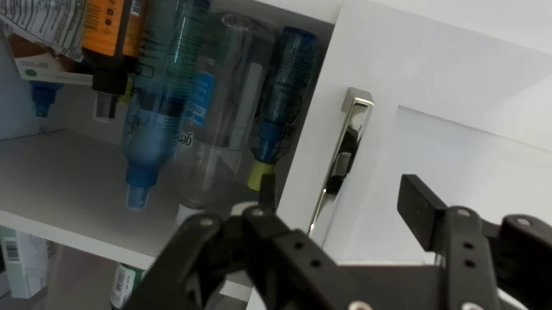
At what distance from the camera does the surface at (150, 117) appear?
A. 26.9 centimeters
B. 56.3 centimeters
A. 26.9 centimeters
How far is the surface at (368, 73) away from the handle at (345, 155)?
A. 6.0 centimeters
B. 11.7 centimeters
A. 6.0 centimeters
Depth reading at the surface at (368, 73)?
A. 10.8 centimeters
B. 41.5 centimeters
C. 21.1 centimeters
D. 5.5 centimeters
C. 21.1 centimeters
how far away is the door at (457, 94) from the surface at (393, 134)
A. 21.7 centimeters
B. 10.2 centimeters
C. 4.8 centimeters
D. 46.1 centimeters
C. 4.8 centimeters
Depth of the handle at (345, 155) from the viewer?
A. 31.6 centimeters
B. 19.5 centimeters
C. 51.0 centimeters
B. 19.5 centimeters
